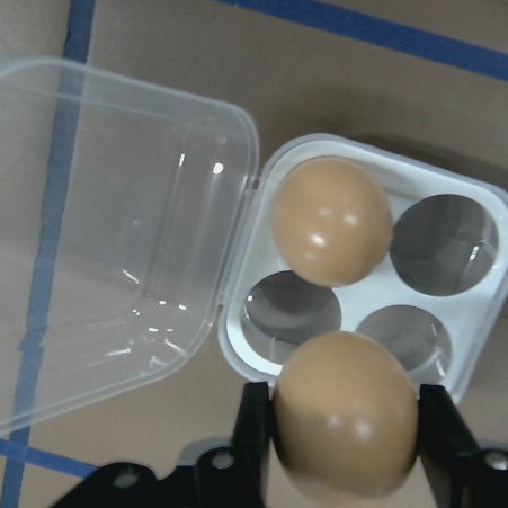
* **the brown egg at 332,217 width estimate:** 4 cm
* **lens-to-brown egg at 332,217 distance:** 16 cm
